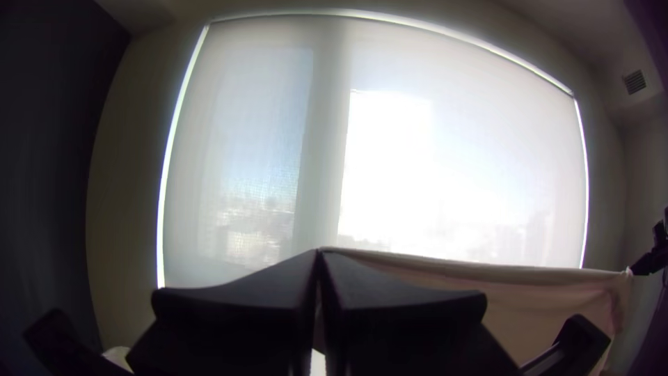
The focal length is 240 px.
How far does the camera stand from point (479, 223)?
643 millimetres

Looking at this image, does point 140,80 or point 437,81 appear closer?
point 437,81

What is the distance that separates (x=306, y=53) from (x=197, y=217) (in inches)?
26.46

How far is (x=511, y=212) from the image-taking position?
62.7 centimetres

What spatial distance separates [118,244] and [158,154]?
1.520 feet

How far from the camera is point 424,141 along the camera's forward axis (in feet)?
2.218

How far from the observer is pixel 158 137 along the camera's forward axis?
0.773 meters

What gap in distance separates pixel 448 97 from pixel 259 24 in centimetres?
76.1

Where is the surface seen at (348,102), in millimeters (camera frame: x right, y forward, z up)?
(99, 708, 280)

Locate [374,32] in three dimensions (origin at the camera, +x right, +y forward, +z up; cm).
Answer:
(20.5, 71.0, 57.9)

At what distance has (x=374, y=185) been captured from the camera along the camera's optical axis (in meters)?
0.686

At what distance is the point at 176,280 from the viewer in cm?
72.5

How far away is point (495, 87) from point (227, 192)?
3.382 ft

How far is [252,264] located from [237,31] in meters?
0.883

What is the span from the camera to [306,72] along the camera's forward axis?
728mm

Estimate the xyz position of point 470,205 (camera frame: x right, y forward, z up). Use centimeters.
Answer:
(48.4, 65.0, -4.1)

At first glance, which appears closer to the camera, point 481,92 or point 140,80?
point 481,92

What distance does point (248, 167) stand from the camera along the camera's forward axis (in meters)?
0.729

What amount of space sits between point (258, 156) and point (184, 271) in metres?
0.485

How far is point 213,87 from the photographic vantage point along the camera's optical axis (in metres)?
0.768
